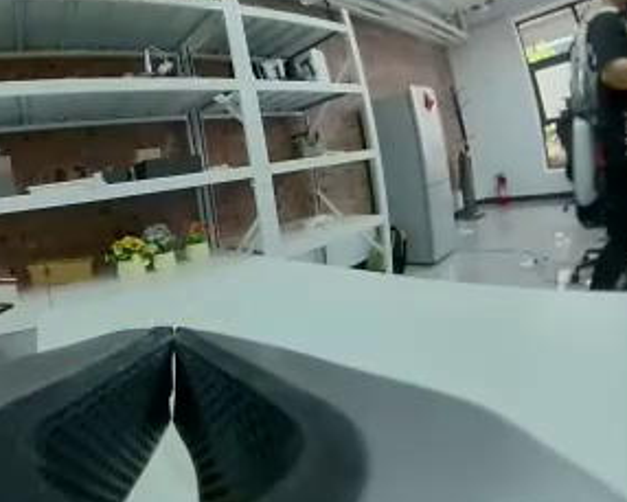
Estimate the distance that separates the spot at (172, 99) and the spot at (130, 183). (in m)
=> 0.54
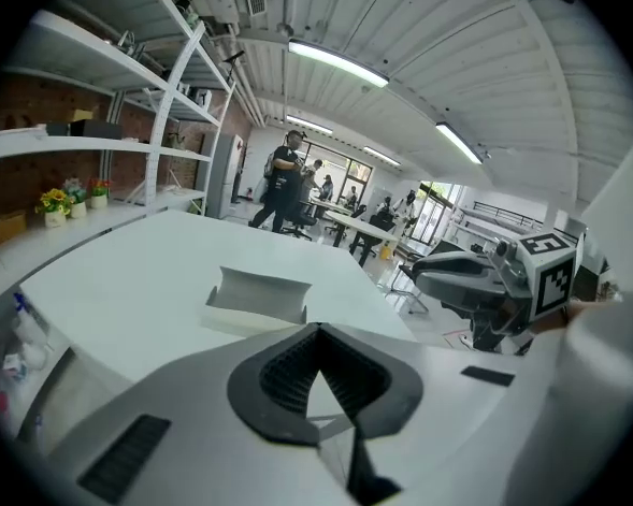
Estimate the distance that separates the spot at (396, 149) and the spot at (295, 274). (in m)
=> 4.52
